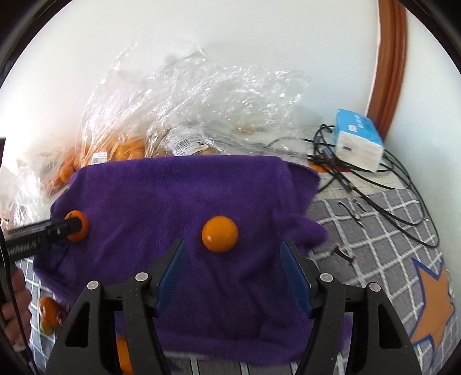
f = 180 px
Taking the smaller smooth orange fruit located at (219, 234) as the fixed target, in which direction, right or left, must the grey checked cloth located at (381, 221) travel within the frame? left
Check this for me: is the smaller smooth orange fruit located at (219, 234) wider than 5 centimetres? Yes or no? no
